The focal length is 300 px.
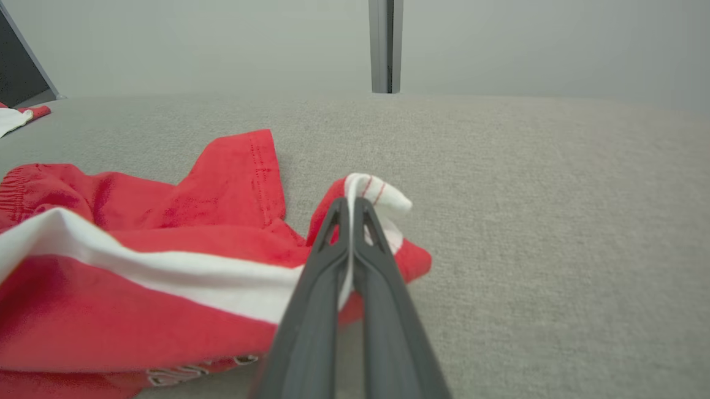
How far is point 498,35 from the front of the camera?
0.540m

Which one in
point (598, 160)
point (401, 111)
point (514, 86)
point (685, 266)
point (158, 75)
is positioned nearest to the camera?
point (685, 266)

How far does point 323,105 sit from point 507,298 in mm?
280

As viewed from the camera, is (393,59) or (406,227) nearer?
(406,227)

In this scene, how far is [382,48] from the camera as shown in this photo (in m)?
0.606

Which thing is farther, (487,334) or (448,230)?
(448,230)

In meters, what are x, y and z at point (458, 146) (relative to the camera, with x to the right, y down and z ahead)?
(0.090, -0.046, 0.258)

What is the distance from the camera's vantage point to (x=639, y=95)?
0.545 meters

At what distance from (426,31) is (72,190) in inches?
23.16

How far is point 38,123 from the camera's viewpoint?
0.386 m

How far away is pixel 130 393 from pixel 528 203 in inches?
9.68

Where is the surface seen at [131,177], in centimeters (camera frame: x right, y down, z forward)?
(-16.8, -1.7, 22.0)

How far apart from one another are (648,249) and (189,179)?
0.941 feet

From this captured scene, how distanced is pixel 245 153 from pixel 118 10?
765 millimetres

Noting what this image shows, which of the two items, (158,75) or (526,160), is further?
(158,75)

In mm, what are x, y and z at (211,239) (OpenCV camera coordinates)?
(-65, 18, 136)

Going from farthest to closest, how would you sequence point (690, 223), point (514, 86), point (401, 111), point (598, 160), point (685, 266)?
point (514, 86)
point (401, 111)
point (598, 160)
point (690, 223)
point (685, 266)

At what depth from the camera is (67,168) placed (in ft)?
0.687

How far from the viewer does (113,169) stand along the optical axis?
0.873ft

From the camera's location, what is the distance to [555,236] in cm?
17.9

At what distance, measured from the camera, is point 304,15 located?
58.9cm

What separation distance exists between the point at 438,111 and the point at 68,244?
0.311 meters

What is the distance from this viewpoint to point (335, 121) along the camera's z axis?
12.19 inches
